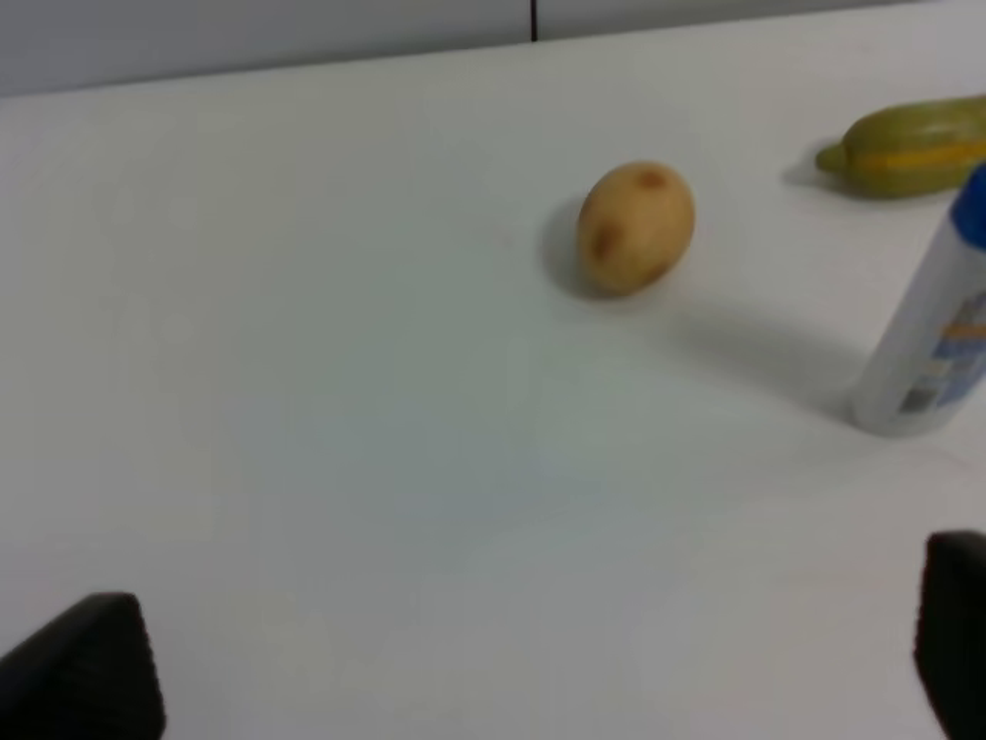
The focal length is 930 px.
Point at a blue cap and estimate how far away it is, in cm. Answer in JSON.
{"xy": [972, 213], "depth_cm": 30.7}
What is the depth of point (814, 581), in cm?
39.0
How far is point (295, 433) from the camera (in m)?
0.47
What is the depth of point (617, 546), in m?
0.41
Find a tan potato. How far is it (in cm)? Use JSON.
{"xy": [635, 227], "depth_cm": 45.1}
